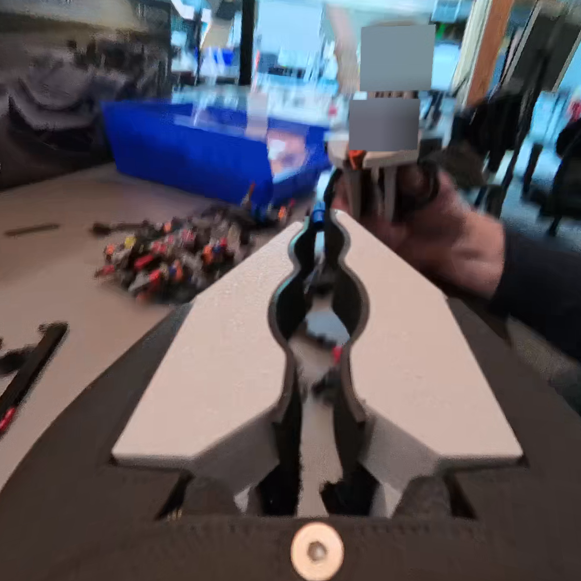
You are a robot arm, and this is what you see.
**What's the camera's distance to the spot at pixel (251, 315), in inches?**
3.6in

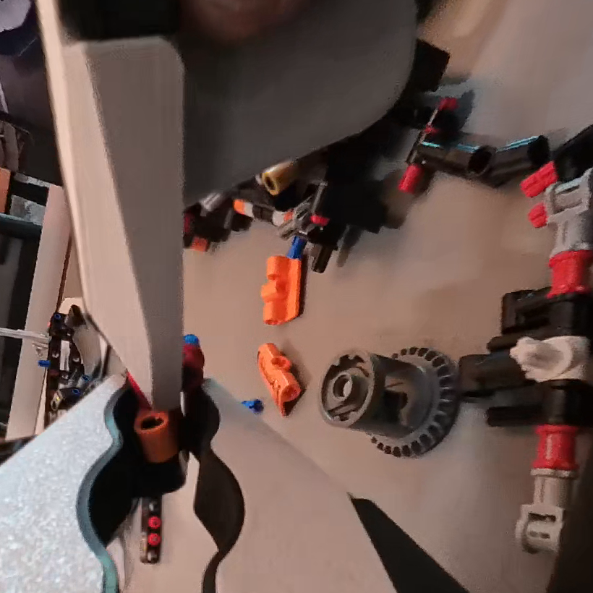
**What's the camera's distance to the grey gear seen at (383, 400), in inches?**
6.0in

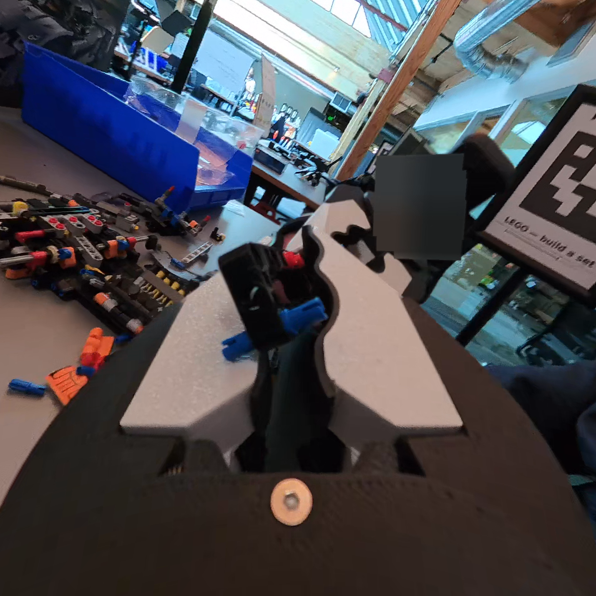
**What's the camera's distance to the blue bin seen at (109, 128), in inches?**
16.7in

